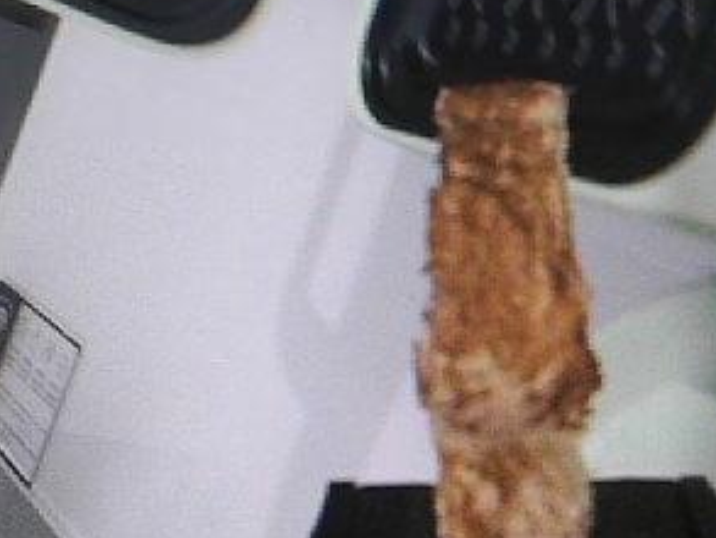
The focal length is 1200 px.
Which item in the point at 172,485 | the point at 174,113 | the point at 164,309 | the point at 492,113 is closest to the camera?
the point at 492,113

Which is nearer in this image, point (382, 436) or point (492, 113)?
point (492, 113)

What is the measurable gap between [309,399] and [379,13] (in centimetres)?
14.6

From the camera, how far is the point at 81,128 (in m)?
0.65

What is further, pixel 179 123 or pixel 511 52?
pixel 179 123

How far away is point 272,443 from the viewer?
43.5cm

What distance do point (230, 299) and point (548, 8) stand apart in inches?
8.99

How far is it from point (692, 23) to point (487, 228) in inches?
6.52

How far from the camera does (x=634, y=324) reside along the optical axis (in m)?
0.28

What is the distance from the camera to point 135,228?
568mm

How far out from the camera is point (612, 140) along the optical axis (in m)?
0.26

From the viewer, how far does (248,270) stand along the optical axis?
0.48 m

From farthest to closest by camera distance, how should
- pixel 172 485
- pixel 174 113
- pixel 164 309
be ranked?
pixel 174 113
pixel 164 309
pixel 172 485

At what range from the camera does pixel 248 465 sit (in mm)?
444

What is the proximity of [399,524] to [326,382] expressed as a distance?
31.1 centimetres

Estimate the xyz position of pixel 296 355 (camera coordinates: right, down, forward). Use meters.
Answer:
(-0.021, 0.031, 0.436)

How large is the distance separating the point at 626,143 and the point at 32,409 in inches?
16.80

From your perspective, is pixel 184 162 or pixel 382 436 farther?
pixel 184 162

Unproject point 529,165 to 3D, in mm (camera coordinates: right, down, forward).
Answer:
(15, -9, 104)

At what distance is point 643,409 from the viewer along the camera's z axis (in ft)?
0.97

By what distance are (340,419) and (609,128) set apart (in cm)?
17.9

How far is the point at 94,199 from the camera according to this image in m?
0.61

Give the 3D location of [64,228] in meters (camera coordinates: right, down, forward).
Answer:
(-0.148, -0.021, 0.635)
